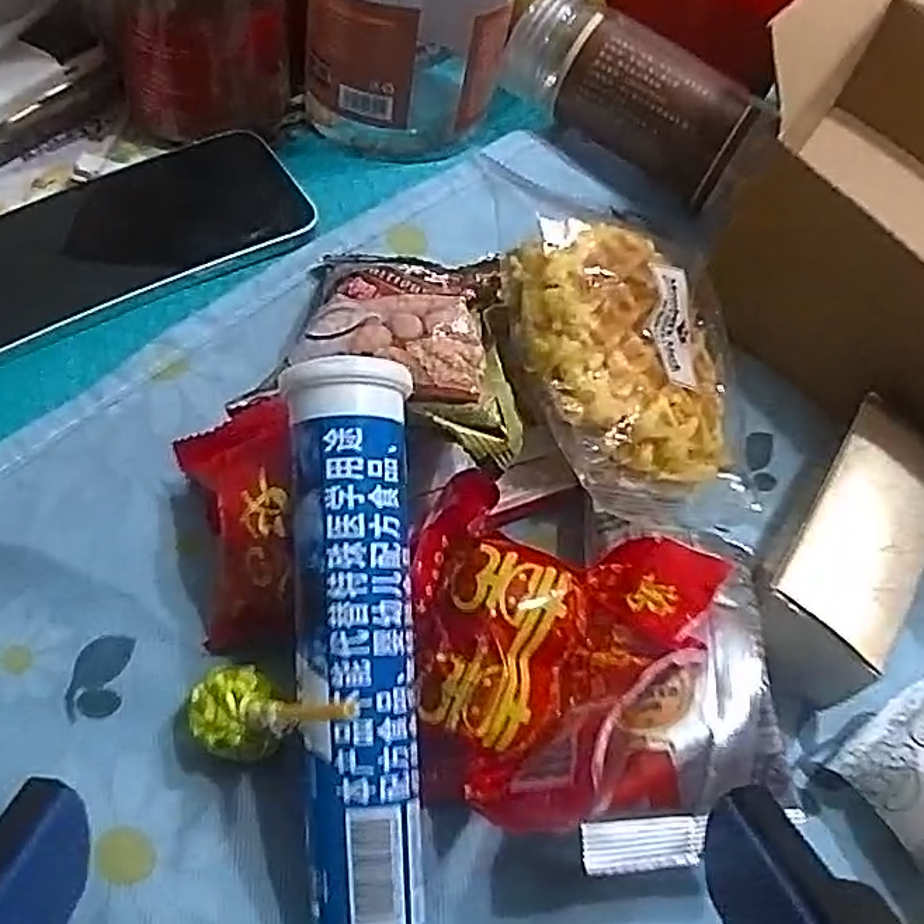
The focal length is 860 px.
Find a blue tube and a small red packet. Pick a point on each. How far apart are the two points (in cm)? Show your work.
Blue tube: at (357, 641), depth ≈ 19.5 cm
Small red packet: at (245, 535), depth ≈ 22.3 cm
Gap in the image plane ≈ 3.9 cm
Depth gap = 22.3 - 19.5 = 2.8 cm
Total distance = √(gap in the image plane² + depth gap²) = √(3.9² + 2.8²) = 4.8 cm
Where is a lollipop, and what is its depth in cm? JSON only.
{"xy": [231, 711], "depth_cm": 20.9}
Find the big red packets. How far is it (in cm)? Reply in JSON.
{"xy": [561, 655], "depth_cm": 22.2}
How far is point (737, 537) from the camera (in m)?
0.273
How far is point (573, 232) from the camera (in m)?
0.248
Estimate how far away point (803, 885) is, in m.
0.084
